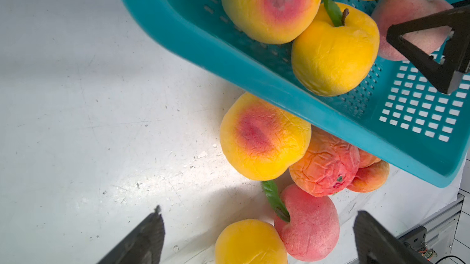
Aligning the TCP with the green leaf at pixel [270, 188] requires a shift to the right.
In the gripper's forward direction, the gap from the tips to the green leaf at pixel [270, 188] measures 0.11 m.
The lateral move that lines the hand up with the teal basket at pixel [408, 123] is 0.20 m to the right.
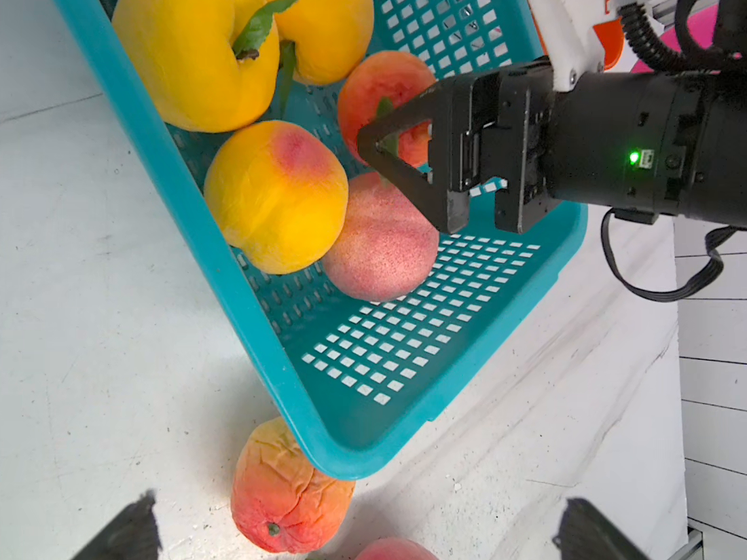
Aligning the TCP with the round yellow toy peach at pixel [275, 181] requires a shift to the left.
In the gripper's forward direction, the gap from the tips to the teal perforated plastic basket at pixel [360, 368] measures 0.14 m.
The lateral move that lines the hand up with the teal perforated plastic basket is 0.01 m to the right.
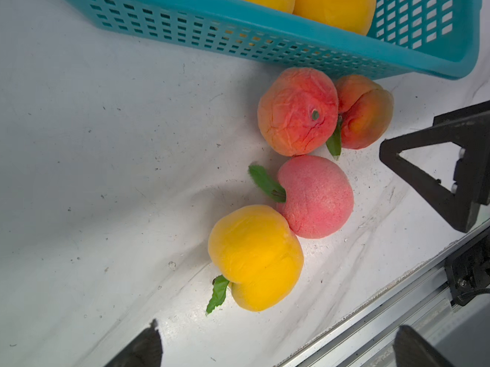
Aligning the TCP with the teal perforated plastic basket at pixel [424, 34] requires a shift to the right.
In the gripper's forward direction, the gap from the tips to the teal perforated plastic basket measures 0.22 m.
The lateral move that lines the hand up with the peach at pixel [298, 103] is 0.02 m to the right.
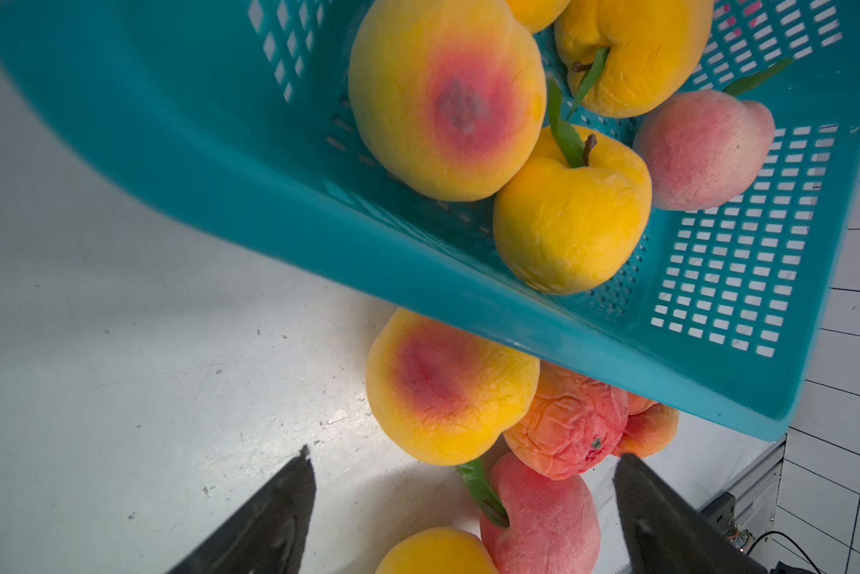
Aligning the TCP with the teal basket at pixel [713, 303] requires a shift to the right.
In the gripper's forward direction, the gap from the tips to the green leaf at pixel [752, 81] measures 0.21 m.
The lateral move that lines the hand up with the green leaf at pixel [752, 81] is 0.22 m to the right.
